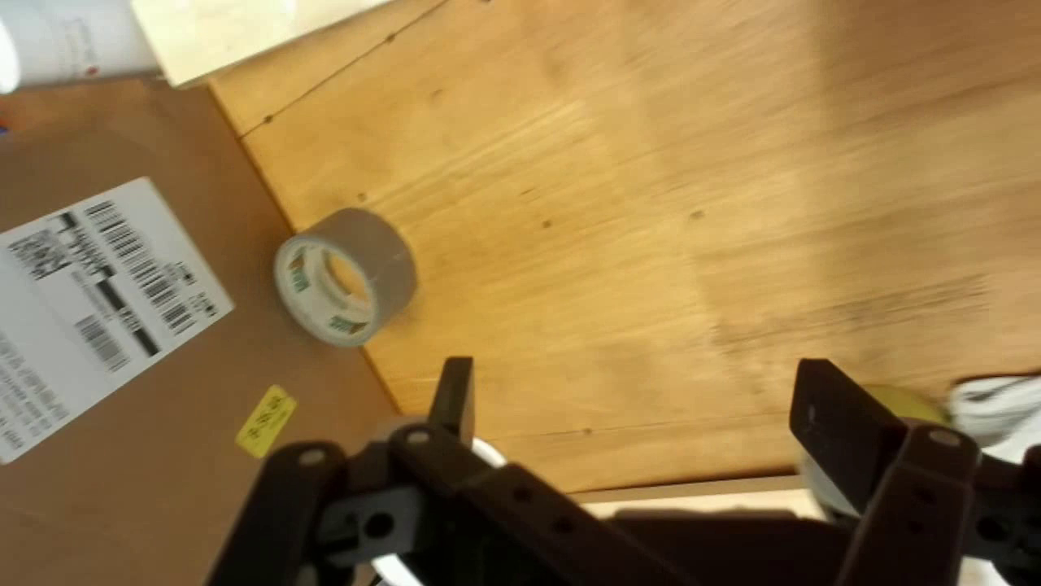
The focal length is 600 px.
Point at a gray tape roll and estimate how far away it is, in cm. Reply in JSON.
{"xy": [341, 314], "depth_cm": 47.4}
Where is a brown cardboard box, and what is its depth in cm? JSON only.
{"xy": [124, 493], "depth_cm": 34.4}
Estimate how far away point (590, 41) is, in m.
0.311
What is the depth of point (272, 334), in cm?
44.1
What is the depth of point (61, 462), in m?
0.321
